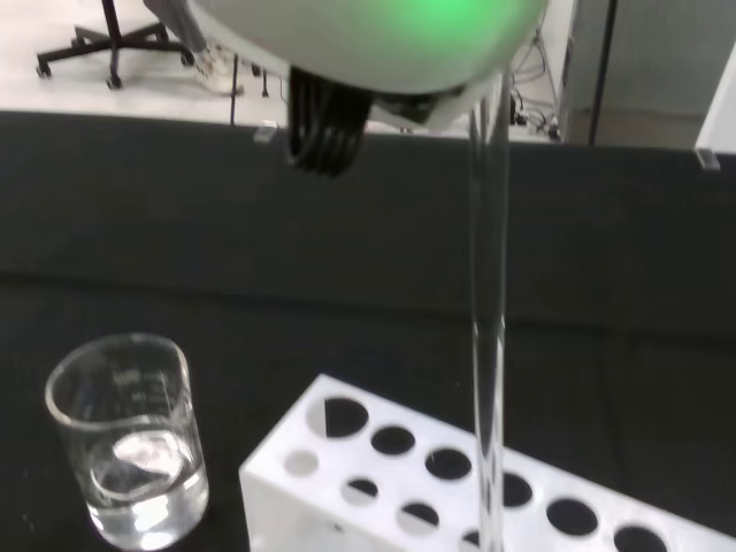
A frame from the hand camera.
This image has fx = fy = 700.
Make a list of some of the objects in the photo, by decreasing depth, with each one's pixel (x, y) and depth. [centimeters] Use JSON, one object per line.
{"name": "black office chair", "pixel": [153, 37], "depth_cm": 332.2}
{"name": "white shoe", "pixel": [214, 73], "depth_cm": 286.8}
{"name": "clear glass beaker", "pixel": [121, 405], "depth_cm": 39.7}
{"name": "white test tube rack", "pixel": [347, 468], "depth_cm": 31.8}

